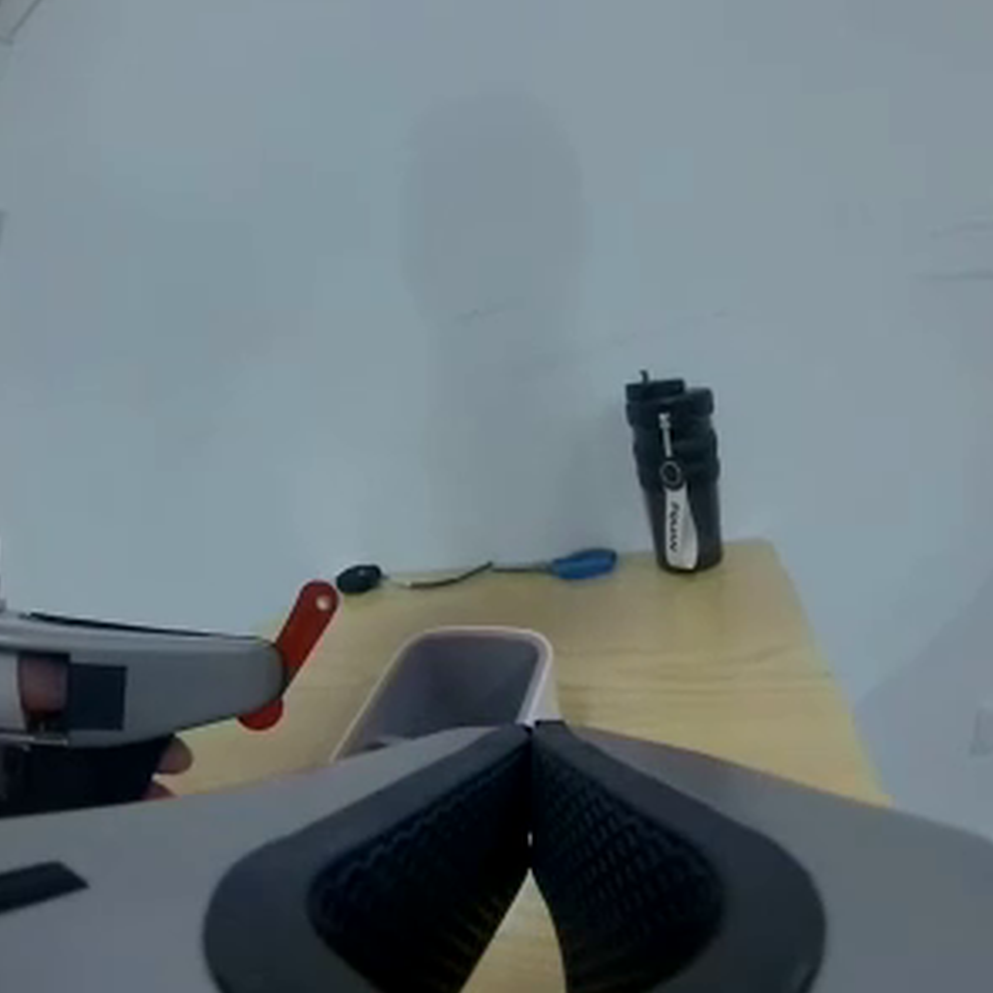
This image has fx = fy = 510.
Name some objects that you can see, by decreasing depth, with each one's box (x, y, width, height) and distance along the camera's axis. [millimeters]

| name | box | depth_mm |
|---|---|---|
| black water bottle | [626, 374, 98, 198] | 448 |
| grey plastic container | [333, 626, 226, 131] | 277 |

